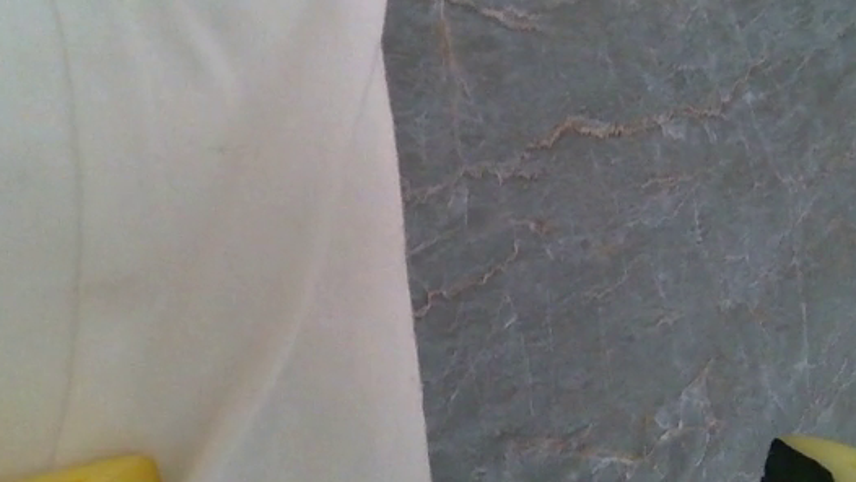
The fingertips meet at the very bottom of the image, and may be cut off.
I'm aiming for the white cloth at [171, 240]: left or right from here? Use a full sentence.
The side of the gripper that the white cloth is on is the left.
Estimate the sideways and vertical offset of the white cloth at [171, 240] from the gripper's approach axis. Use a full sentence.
The in-plane displacement from the gripper axis to the white cloth at [171, 240] amounts to 4.7 cm to the left and 2.6 cm up.
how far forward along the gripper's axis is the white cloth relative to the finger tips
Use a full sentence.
The axial distance from the jaws to the white cloth is 2.3 cm.
